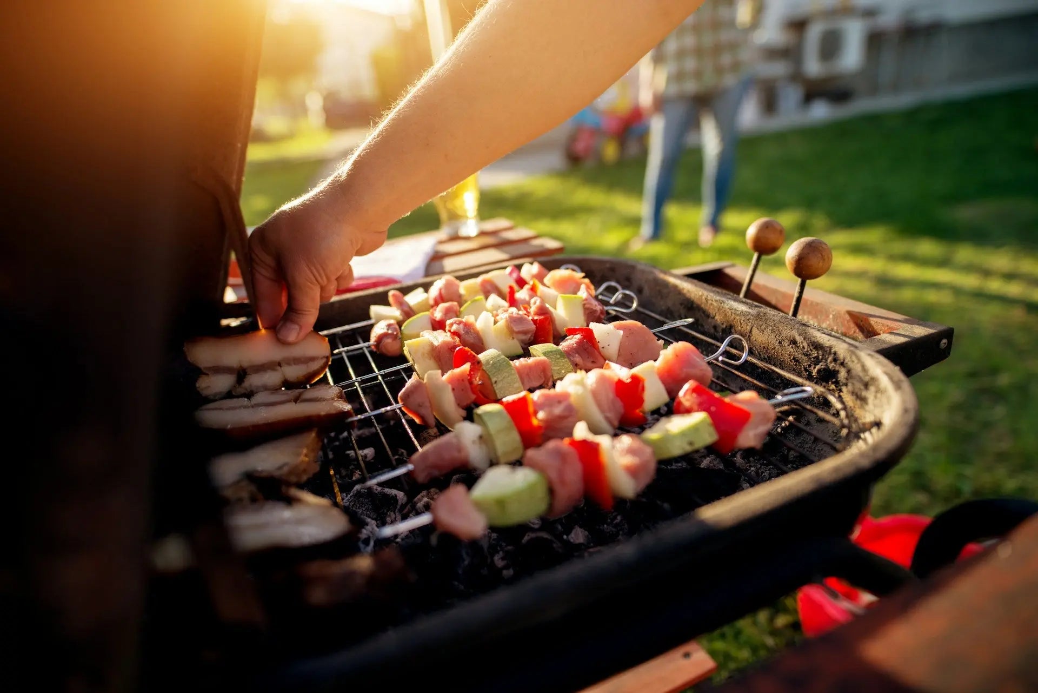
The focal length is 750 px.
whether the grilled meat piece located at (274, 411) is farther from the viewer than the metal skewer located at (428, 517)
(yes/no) yes
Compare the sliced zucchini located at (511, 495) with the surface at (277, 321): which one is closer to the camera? the sliced zucchini located at (511, 495)
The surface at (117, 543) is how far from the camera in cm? 30.2 cm
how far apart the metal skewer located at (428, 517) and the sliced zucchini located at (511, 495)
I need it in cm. 5.7 cm
